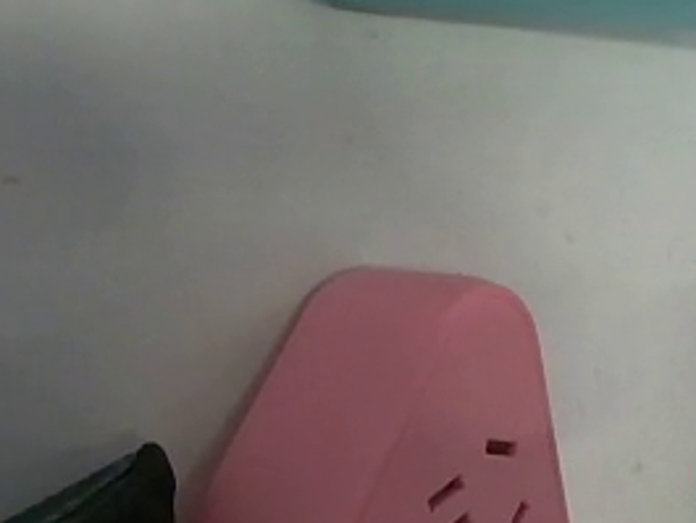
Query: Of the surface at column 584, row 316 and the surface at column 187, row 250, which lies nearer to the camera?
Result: the surface at column 187, row 250
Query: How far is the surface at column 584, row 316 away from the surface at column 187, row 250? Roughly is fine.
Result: ~9 cm
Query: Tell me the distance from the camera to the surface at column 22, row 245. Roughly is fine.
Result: ~15 cm
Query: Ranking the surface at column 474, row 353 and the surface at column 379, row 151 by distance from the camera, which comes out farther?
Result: the surface at column 379, row 151
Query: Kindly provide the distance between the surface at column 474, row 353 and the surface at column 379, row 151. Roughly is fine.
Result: ~5 cm
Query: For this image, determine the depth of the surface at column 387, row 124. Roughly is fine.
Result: ~18 cm
